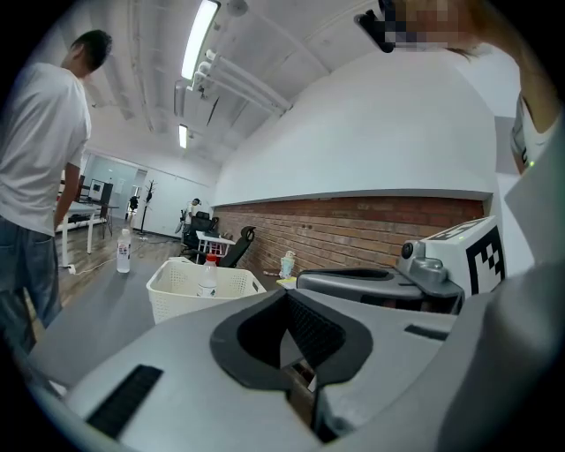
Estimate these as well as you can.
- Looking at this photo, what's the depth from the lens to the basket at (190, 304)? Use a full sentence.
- The basket at (190, 304) sits 28.2cm from the camera.
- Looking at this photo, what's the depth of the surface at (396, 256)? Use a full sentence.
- The surface at (396, 256) sits 56.4cm from the camera.
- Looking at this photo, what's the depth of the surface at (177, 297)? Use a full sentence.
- The surface at (177, 297) sits 26.5cm from the camera.
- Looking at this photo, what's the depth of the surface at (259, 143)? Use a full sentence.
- The surface at (259, 143) sits 205.4cm from the camera.
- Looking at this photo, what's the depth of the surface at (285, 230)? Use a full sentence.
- The surface at (285, 230) sits 128.1cm from the camera.
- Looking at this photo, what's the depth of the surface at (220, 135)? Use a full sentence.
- The surface at (220, 135) sits 295.9cm from the camera.
